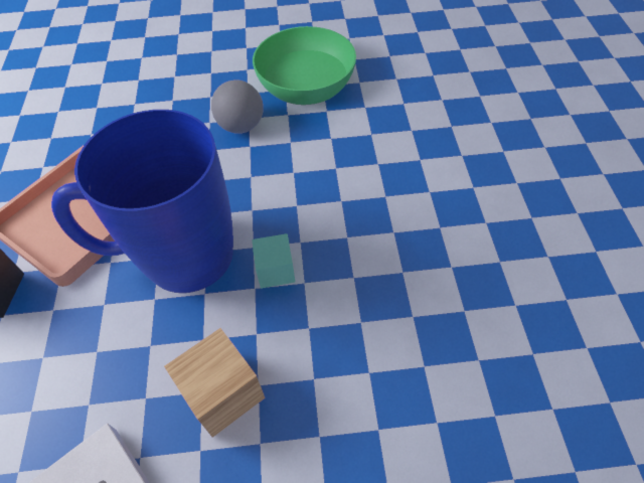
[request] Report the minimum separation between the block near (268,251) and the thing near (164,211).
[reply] 0.013 metres
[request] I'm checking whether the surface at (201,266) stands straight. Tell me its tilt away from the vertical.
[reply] 6 deg
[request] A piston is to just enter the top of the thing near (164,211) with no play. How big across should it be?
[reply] 0.075 metres
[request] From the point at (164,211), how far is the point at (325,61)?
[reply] 0.277 metres
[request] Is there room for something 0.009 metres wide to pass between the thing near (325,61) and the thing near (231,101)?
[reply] yep
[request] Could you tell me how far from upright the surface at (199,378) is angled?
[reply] 90 deg
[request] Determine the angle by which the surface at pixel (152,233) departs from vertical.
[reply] 1 deg
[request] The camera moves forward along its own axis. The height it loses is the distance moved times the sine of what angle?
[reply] 55 deg
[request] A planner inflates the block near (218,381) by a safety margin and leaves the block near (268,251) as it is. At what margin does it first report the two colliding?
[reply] 0.049 metres
